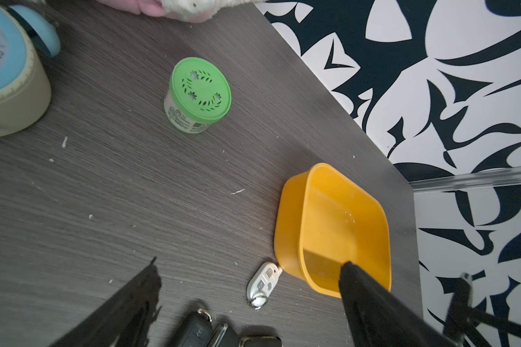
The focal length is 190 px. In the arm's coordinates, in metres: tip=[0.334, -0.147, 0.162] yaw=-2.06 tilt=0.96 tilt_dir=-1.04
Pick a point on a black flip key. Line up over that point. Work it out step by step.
Black flip key: pixel (194, 334)
Going straight down, the gripper lands at: (166, 253)
Error right in the picture ~ 0.030 m
Error up in the picture ~ -0.070 m
Picture right, in the arm's axes = (cos(yaw), sin(yaw)) = (cos(-2.06), sin(-2.06)) = (-0.470, -0.883)
Picture up, in the arm's axes = (-sin(yaw), cos(yaw)) = (0.883, -0.470)
Move = error right * picture right + error up * picture up = 0.030 * (-0.470, -0.883) + (-0.070) * (0.883, -0.470) = (-0.076, 0.006) m
Target = tip + move = (0.334, -0.147) + (-0.076, 0.006) = (0.258, -0.141) m
Distance to move = sqrt((-0.076)**2 + 0.006**2) = 0.076 m
Already lined up (within 0.02 m)? 0.076 >= 0.02, so no
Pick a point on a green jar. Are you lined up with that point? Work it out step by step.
Green jar: pixel (197, 100)
Going straight down, the gripper lands at: (166, 253)
Error right in the picture ~ 0.001 m
Error up in the picture ~ 0.147 m
Picture right, in the arm's axes = (cos(yaw), sin(yaw)) = (cos(-2.06), sin(-2.06)) = (-0.470, -0.883)
Picture up, in the arm's axes = (-sin(yaw), cos(yaw)) = (0.883, -0.470)
Move = error right * picture right + error up * picture up = 0.001 * (-0.470, -0.883) + 0.147 * (0.883, -0.470) = (0.129, -0.070) m
Target = tip + move = (0.334, -0.147) + (0.129, -0.070) = (0.463, -0.217) m
Distance to move = sqrt(0.129**2 + (-0.070)**2) = 0.147 m
Lined up (within 0.02 m)? 0.147 >= 0.02, so no
